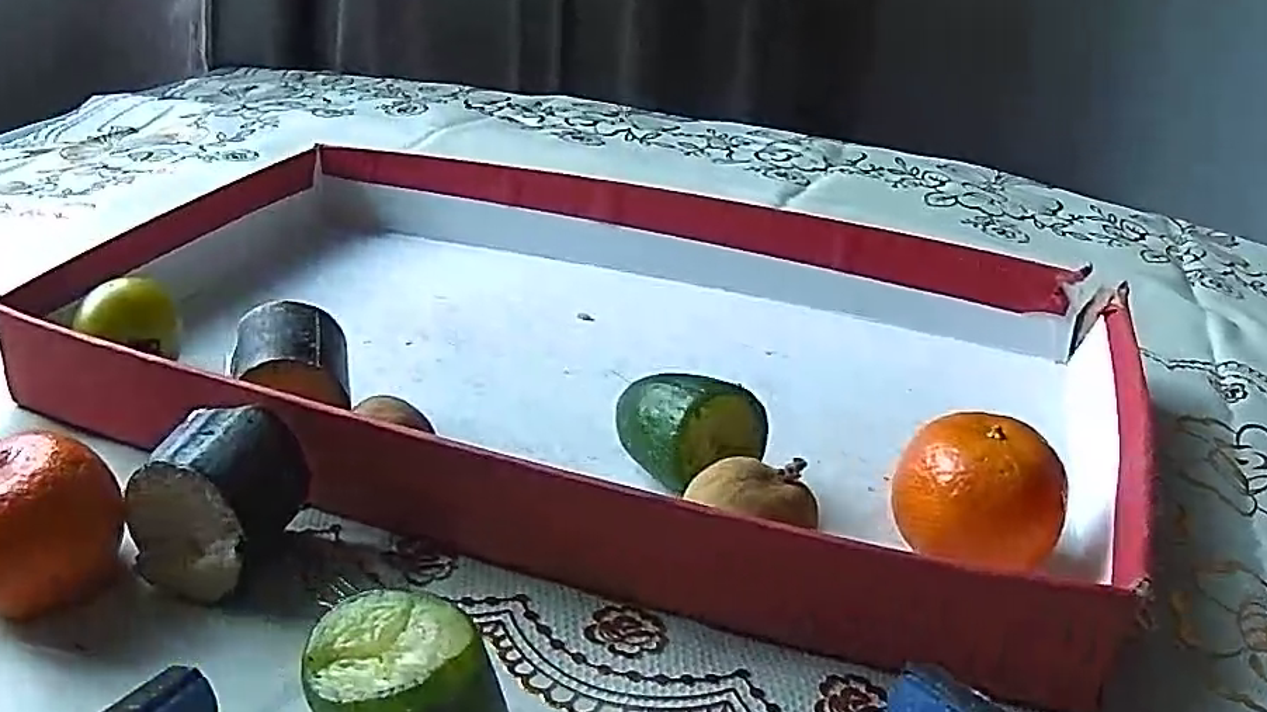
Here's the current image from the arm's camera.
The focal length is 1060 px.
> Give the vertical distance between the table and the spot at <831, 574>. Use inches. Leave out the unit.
1.0
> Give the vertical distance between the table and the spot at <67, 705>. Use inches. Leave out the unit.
0.0
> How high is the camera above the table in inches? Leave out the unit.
6.0
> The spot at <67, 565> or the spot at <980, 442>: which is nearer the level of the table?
spot at <67, 565>
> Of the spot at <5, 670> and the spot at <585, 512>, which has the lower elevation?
spot at <5, 670>
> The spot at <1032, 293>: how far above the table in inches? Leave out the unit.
1.1
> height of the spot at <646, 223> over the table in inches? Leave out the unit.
0.9
